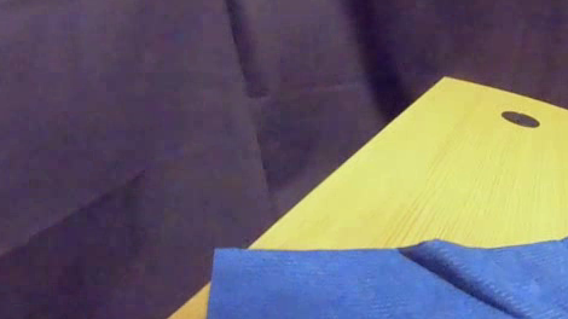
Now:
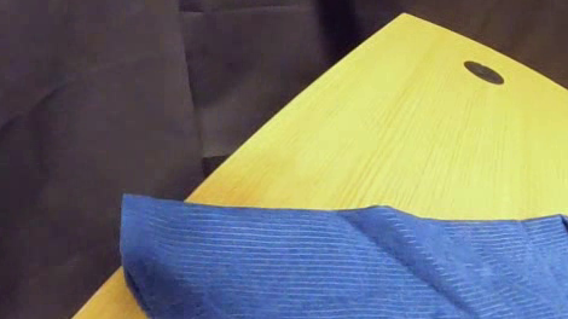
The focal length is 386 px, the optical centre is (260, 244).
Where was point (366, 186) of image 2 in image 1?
[417, 224]
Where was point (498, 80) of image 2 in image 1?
[534, 123]
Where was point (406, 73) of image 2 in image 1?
[448, 127]
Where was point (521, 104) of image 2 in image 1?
[557, 140]
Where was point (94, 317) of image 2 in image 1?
out of view
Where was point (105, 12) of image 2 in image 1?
[181, 98]
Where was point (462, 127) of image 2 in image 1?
[501, 167]
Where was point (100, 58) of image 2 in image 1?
[181, 140]
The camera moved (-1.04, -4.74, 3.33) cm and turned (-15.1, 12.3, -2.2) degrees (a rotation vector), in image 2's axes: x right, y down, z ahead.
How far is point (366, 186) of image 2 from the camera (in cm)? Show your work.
In image 1: (417, 224)
Lens distortion: too large to triangulate
Estimated depth ≈ 25.1 cm
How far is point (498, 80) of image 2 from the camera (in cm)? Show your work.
In image 1: (534, 123)
Lens distortion: too large to triangulate
Estimated depth ≈ 40.0 cm
